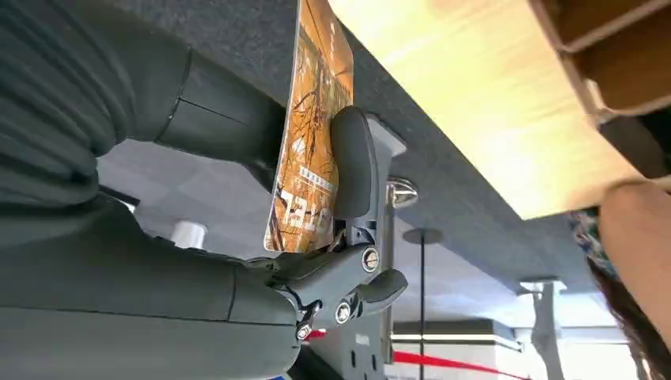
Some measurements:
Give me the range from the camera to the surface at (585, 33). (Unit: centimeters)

12.8 centimeters

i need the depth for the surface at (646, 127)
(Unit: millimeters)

321 millimeters

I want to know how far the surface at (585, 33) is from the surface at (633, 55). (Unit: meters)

0.032 meters

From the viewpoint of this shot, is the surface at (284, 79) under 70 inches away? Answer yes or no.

yes

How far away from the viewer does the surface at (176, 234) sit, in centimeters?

311.2 centimeters

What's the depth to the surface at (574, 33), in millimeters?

132 millimeters

